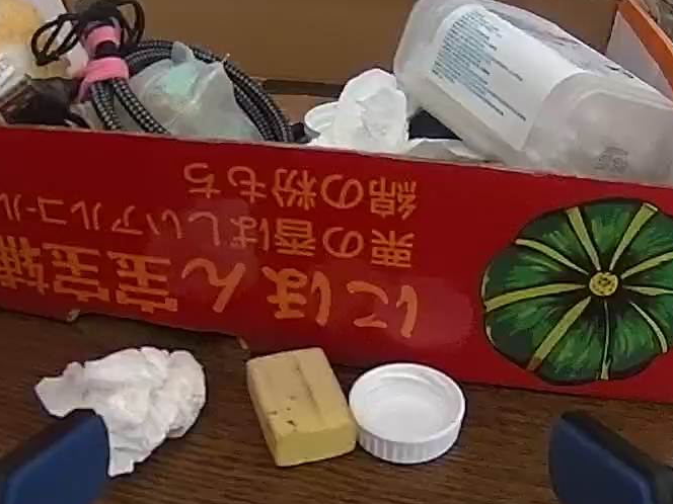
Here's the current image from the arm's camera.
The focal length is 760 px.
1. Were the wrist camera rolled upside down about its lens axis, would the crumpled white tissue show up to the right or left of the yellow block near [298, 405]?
Right.
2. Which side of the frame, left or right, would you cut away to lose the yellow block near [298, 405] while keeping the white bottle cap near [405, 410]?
Left.
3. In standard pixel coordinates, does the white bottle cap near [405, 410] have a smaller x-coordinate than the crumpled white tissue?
No.
